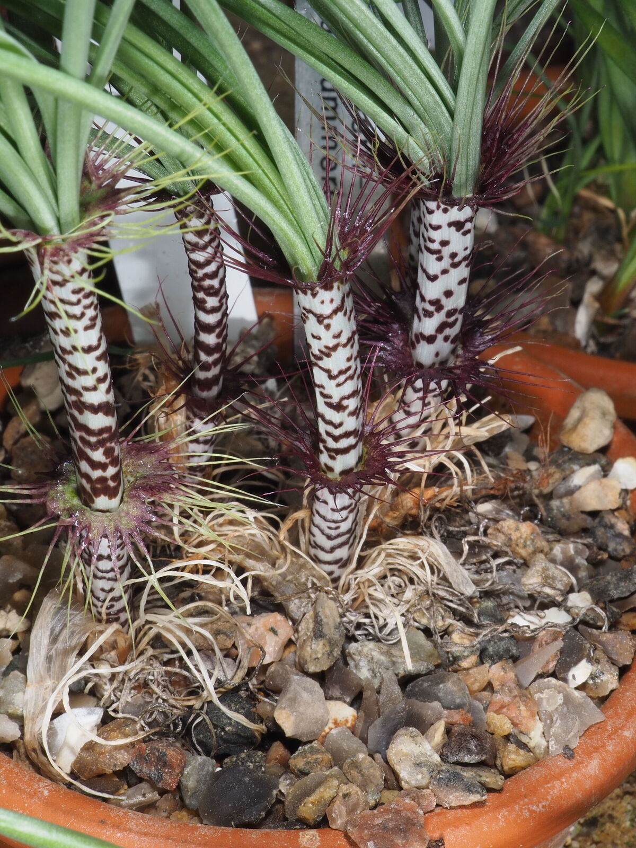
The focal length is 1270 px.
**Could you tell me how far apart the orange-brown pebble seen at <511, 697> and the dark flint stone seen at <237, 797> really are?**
5.2 cm

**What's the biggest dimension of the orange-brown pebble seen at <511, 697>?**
1.4 cm

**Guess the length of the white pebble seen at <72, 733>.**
1.1 cm

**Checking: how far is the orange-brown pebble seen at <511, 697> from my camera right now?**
22.7 cm

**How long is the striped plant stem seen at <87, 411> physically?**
5.9 cm

